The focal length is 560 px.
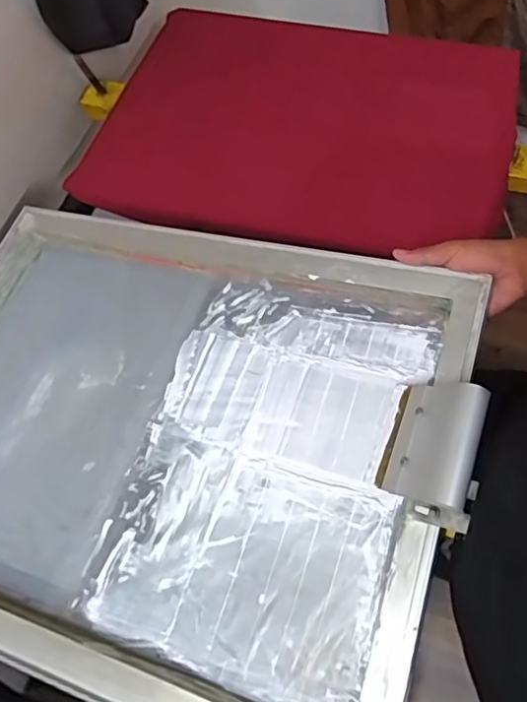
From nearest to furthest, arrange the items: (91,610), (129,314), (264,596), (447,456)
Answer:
(447,456) → (264,596) → (91,610) → (129,314)

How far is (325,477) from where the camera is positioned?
23.14 inches

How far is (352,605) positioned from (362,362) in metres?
0.226

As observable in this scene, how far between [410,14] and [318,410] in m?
1.154

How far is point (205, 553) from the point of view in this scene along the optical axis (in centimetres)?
61.2

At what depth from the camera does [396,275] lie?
59.8 cm

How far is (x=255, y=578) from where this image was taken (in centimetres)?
58.6

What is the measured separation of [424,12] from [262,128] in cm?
66.1

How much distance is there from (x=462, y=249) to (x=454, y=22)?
3.296 ft

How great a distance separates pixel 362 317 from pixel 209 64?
578mm

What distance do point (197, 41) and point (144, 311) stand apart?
0.497 m

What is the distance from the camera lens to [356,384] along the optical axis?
1.985 feet

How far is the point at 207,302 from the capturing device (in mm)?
720

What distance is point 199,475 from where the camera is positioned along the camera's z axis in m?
0.645

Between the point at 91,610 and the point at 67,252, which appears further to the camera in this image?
the point at 67,252

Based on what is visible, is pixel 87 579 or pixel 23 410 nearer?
pixel 87 579

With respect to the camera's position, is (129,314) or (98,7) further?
(98,7)

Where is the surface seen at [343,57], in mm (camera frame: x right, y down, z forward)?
(130, -488, 856)

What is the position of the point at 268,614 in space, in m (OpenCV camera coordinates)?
(0.015, 0.233, 0.569)

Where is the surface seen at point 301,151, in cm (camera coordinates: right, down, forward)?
(7.0, -35.7, 95.0)

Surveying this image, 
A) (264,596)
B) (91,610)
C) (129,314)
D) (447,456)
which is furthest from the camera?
(129,314)

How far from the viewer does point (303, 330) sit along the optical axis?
0.651 meters

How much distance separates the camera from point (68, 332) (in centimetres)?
78.6
